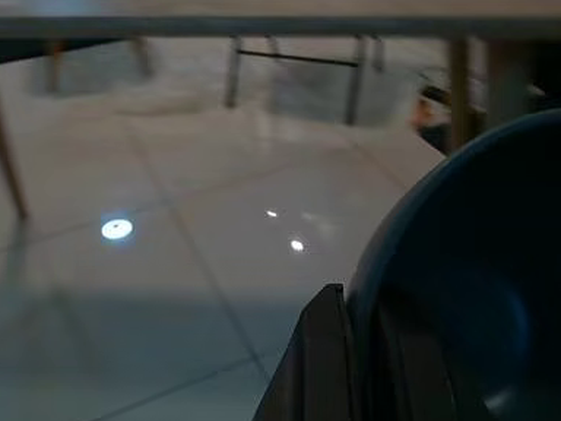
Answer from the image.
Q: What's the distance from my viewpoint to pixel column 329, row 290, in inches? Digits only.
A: 3.7
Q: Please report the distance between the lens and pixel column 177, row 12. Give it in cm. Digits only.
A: 55.9
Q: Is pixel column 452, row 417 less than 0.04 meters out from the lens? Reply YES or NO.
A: NO.
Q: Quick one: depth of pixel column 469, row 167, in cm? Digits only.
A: 11.2
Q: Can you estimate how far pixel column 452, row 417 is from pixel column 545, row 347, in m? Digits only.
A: 0.077
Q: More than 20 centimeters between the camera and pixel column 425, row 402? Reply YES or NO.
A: NO.
